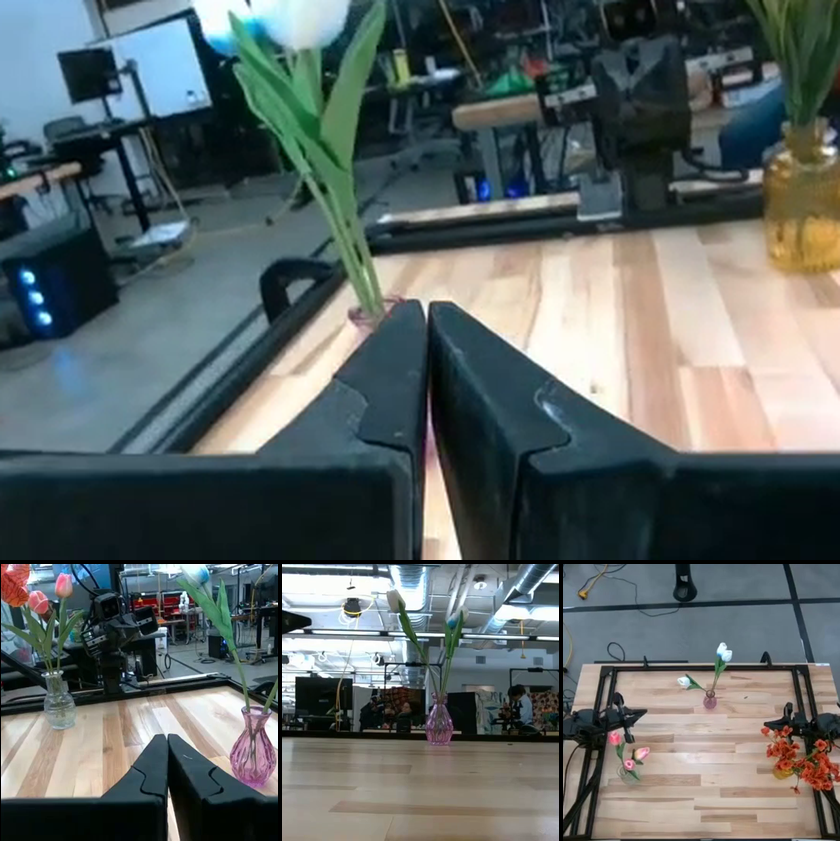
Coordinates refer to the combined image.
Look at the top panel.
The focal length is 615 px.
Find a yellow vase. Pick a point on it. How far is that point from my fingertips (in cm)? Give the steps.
Where the fingertips would meet: at (425, 332), depth ≈ 11.0 cm
Yellow vase: at (806, 205), depth ≈ 51.6 cm
Ahead = object depth - fingertip depth = 51.6 - 11.0 = 40.6 cm
Right of the fingertips ≈ 36.3 cm
Down from the fingertips ≈ -3.6 cm
Distance = √(ahead² + right² + down²) = √(40.6² + 36.3² + (-3.6)²) = 54.6 cm
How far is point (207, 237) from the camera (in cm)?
470.5
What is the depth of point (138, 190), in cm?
508.7
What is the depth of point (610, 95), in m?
0.532
